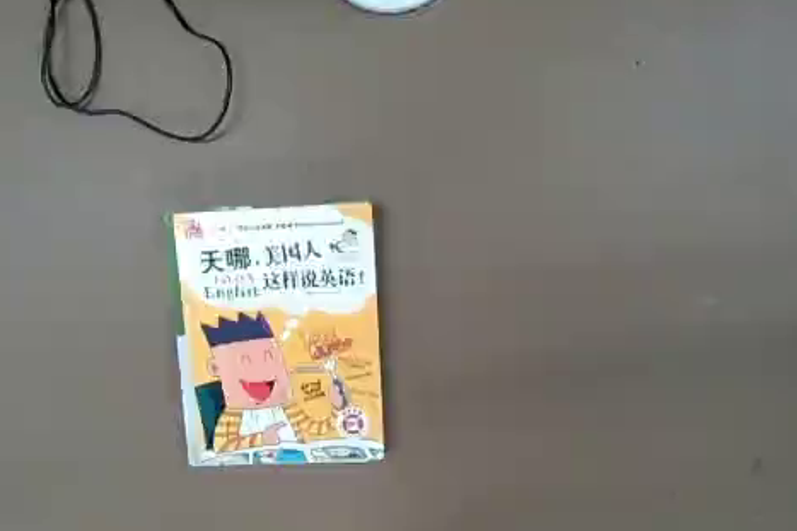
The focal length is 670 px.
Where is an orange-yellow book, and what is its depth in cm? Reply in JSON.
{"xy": [282, 332], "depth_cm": 59.9}
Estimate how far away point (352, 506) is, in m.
0.66
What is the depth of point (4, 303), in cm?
62.0
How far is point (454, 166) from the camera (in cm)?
59.5
